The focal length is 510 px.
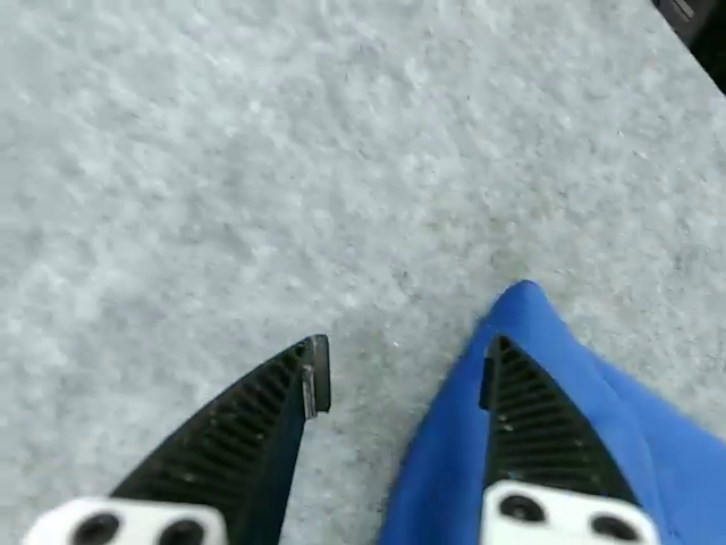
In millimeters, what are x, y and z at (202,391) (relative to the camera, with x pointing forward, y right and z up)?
(156, -44, -38)

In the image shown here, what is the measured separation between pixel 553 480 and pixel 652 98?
0.627 feet

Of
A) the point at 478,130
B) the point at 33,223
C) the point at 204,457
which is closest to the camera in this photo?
the point at 204,457

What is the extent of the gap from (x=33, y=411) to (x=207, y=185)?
7.9cm

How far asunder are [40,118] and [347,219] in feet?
0.307

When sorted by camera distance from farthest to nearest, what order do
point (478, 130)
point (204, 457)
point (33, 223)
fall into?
point (478, 130) > point (33, 223) > point (204, 457)

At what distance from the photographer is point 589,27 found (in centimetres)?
20.6

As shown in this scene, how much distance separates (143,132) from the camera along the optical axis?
15.2cm

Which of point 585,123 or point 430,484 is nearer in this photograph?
point 430,484

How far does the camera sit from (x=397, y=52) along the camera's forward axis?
179 millimetres

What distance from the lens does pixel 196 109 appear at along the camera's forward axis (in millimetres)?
157

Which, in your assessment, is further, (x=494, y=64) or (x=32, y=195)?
(x=494, y=64)

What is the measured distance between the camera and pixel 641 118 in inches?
8.39

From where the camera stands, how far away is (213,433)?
9.3cm

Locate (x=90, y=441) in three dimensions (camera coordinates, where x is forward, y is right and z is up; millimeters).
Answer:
(145, -72, -49)

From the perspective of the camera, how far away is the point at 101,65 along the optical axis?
14.9cm

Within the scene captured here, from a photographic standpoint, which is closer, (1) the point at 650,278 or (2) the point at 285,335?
(2) the point at 285,335

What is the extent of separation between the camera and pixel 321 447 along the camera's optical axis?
165mm

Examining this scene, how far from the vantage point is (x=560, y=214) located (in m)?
0.200

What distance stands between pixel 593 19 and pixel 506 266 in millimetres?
107

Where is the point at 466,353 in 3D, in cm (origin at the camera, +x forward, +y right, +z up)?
(18.1, 4.1, -3.1)

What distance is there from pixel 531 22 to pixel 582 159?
0.056m

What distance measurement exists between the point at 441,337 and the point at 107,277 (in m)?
0.109
